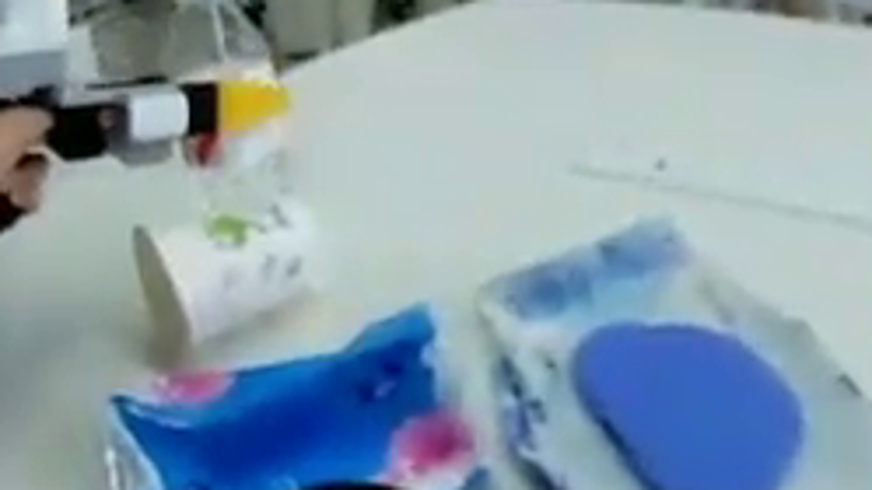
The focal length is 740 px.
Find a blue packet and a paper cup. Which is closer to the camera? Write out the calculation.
Blue packet: at (204, 446), depth ≈ 25.8 cm
Paper cup: at (215, 278), depth ≈ 32.5 cm
Depths: 25.8 < 32.5
Closer to the camera: blue packet
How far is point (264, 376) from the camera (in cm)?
31.8
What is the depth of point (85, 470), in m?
0.285
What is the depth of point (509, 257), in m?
0.398
